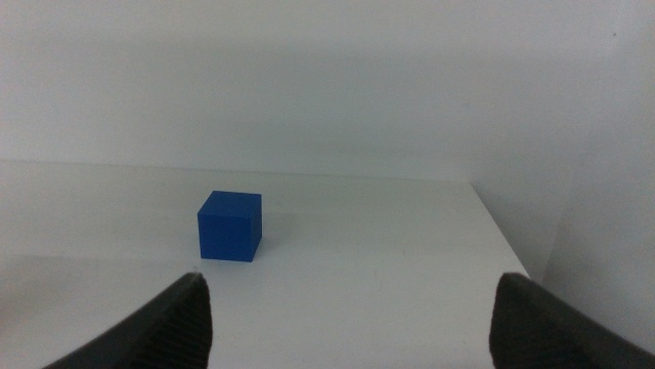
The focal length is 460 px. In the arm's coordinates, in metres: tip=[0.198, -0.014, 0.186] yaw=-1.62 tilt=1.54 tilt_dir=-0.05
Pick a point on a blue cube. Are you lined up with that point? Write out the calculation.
Blue cube: at (229, 226)
Where the gripper would land if lowered straight down: below the picture
Error right in the picture ~ -0.094 m
Error up in the picture ~ 0.291 m
Picture right, in the arm's axes = (cos(yaw), sin(yaw)) = (cos(-1.62), sin(-1.62)) = (-0.049, -0.999)
Picture up, in the arm's axes = (-sin(yaw), cos(yaw)) = (0.999, -0.049)
Move = error right * picture right + error up * picture up = -0.094 * (-0.049, -0.999) + 0.291 * (0.999, -0.049) = (0.295, 0.080) m
New position = tip + move = (0.198, -0.014) + (0.295, 0.080) = (0.493, 0.066) m
Distance to move = sqrt(0.295**2 + 0.080**2) = 0.306 m
Lined up (within 0.02 m)? 0.306 >= 0.02, so no
